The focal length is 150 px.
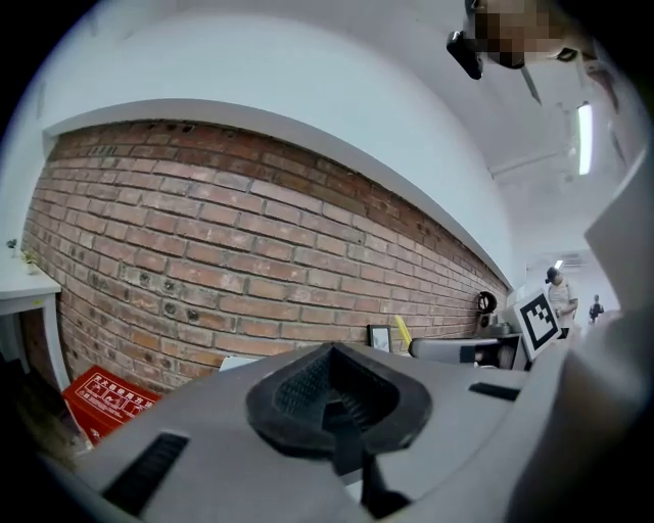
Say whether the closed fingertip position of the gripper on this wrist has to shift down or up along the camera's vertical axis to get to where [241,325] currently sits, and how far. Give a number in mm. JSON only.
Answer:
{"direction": "down", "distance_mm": 125}

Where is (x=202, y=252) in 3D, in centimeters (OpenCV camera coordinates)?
(-35.0, -2.8, 35.9)

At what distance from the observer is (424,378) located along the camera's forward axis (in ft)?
0.176

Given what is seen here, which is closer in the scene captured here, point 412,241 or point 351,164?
point 351,164

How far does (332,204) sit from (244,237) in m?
0.309

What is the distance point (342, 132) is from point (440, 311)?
98.5 centimetres

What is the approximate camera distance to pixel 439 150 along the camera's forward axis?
0.649 metres

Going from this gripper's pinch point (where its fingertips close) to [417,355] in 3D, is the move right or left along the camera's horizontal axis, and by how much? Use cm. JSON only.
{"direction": "right", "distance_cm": 9.5}

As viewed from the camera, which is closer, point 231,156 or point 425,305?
point 231,156

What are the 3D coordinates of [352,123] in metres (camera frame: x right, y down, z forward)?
(0.078, -0.468, 0.406)

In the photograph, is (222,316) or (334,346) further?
(222,316)

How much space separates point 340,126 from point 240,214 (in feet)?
1.349

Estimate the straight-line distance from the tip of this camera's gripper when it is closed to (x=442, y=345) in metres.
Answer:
0.135

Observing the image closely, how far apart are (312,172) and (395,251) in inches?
18.12

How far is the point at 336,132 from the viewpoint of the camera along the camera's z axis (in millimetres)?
380

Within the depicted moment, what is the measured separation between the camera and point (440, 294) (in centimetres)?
76.0

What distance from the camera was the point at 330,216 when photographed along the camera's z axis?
20.31 inches

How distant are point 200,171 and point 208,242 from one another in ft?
0.783

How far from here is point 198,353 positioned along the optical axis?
0.328 m

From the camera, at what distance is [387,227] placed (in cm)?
61.6

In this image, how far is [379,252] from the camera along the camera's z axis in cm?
58.9

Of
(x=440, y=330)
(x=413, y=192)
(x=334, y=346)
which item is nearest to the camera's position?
(x=334, y=346)

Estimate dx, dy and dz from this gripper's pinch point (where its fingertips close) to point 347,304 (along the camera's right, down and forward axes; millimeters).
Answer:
(60, 93, 412)

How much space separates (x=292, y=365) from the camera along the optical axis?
75mm

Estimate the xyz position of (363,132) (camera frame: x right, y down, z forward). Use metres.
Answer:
(0.117, -0.442, 0.421)

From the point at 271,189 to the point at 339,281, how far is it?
374mm

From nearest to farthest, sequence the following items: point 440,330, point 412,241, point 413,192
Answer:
1. point 413,192
2. point 412,241
3. point 440,330
